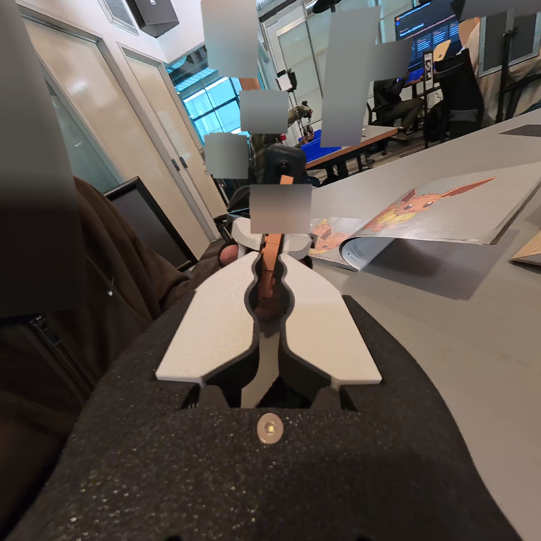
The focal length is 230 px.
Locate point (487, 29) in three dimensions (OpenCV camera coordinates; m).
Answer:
(1.193, -1.326, 1.249)

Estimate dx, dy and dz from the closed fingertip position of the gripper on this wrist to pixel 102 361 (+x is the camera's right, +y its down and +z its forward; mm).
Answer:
(-190, 112, 113)

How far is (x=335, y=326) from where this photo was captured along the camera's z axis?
0.081m

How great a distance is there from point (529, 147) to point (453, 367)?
484 mm

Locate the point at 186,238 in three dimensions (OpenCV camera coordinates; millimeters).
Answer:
(-1068, -404, 2892)

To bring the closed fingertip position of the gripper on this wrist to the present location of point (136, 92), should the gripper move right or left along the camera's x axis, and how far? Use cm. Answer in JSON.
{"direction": "left", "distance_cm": 152.5}

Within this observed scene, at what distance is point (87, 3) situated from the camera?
7.359ft

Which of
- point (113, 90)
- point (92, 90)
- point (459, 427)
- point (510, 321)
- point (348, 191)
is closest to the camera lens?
point (459, 427)

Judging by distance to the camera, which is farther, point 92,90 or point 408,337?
point 92,90

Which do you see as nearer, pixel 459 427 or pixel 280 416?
pixel 280 416

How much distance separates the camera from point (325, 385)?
0.065 metres

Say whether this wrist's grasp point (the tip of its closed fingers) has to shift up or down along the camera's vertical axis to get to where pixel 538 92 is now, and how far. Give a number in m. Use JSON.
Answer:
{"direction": "up", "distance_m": 1.209}

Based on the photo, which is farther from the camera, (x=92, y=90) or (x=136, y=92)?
(x=136, y=92)

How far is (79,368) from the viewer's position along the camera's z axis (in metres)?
0.238

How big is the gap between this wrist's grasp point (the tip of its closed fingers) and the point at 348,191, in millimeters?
497

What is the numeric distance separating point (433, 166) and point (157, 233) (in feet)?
2.441

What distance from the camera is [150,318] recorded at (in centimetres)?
31.0

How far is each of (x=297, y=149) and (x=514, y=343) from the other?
250 mm

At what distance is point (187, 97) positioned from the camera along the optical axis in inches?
170.09

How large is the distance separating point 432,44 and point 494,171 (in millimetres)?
6269

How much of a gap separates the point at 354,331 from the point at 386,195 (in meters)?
0.461

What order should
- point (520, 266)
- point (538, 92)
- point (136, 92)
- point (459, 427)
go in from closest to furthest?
point (459, 427)
point (520, 266)
point (538, 92)
point (136, 92)

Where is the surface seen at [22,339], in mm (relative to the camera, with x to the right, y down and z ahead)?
(-238, 66, 217)

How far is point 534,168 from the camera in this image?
19.9 centimetres

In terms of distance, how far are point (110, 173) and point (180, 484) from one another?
2.674m

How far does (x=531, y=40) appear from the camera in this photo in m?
1.189

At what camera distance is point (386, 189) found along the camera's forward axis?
0.478 metres
